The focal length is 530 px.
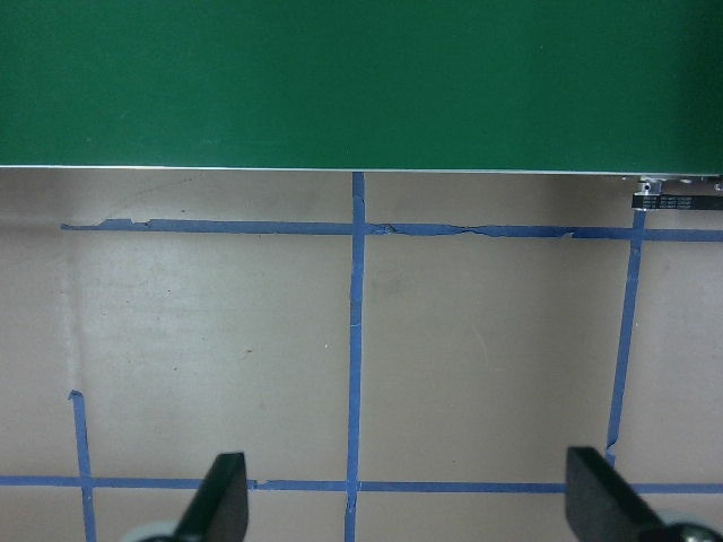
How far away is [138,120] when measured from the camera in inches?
14.02

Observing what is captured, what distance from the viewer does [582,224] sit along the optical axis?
17.53 inches

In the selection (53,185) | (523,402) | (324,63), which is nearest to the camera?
(324,63)

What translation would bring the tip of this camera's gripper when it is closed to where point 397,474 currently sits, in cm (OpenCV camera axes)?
(1.9, 13.1, 32.7)

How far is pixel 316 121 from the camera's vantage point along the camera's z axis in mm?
357

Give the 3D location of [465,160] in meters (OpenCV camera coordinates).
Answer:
(0.070, -0.076, 0.361)

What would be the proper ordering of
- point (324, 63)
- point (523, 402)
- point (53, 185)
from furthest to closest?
1. point (523, 402)
2. point (53, 185)
3. point (324, 63)

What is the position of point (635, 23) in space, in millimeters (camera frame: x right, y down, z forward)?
(181, -165, 348)

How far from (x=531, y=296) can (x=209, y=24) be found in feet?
1.078

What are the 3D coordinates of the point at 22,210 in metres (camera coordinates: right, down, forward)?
(-0.286, -0.051, 0.438)

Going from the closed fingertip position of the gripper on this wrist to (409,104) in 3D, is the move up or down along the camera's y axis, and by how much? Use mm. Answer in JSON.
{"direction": "up", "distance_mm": 170}

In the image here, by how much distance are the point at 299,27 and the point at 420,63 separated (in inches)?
3.29

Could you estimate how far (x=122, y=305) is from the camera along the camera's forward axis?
45.5 centimetres

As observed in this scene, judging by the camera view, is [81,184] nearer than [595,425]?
Yes

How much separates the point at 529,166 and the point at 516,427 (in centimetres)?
24.6

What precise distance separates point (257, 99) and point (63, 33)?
0.135 meters

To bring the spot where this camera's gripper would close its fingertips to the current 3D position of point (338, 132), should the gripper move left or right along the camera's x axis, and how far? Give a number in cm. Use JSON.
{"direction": "left", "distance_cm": 2.9}

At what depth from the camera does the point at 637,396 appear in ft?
1.560

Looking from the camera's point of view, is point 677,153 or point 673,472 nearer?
point 677,153

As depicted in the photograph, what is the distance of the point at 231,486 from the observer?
5.07 inches

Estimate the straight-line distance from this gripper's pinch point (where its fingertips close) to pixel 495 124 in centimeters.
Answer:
26.4

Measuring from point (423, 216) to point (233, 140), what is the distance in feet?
0.552

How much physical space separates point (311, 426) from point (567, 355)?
0.239 m

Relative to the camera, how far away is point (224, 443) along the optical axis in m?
0.480

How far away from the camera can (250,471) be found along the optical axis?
1.590 ft

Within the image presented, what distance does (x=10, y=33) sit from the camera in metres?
0.347
